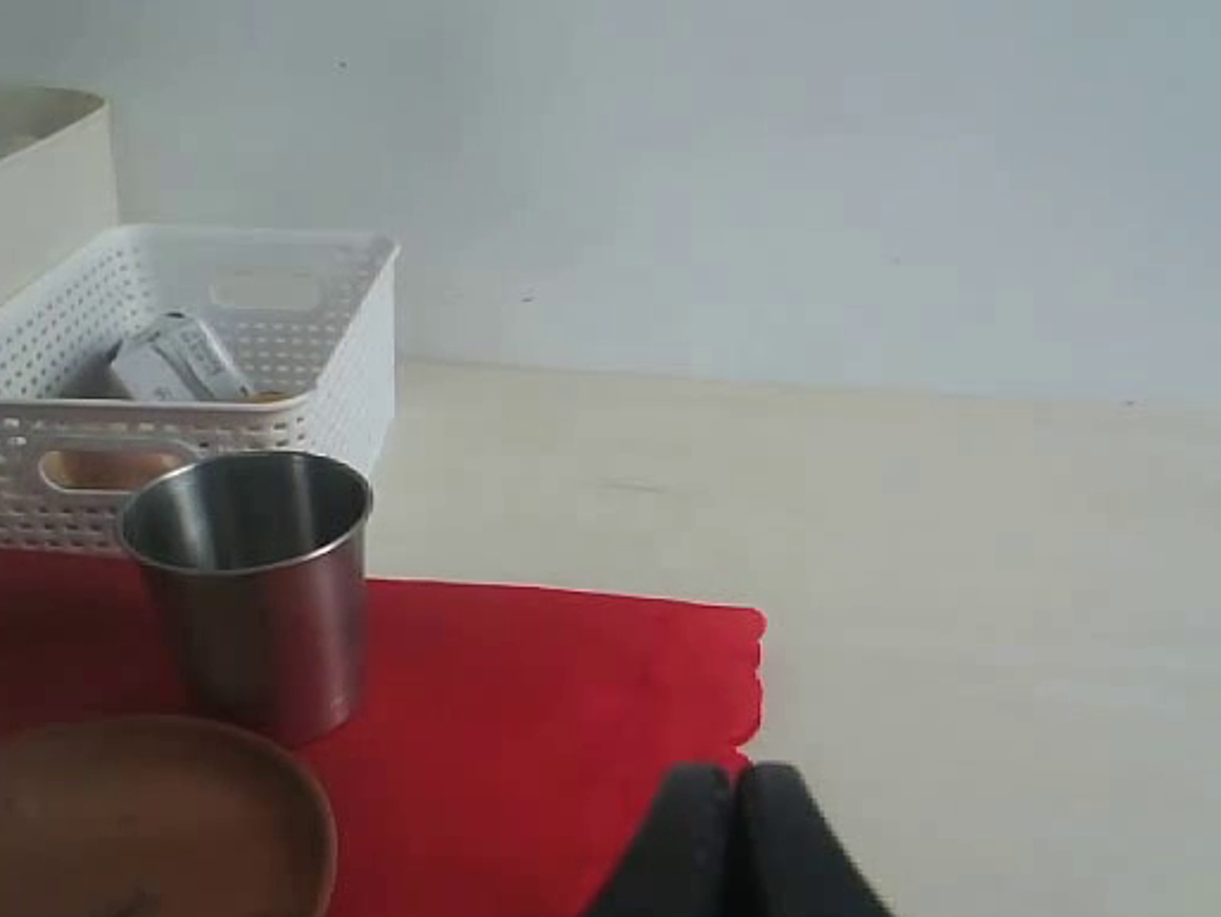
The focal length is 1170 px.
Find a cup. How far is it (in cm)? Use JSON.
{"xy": [245, 540], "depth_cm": 41.7}
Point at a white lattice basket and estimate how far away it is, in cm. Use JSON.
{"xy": [298, 302], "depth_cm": 62.7}
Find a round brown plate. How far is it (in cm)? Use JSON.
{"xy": [150, 854], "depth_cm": 34.7}
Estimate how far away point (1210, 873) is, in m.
0.381
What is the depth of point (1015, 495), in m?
0.594
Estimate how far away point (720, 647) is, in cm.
44.4
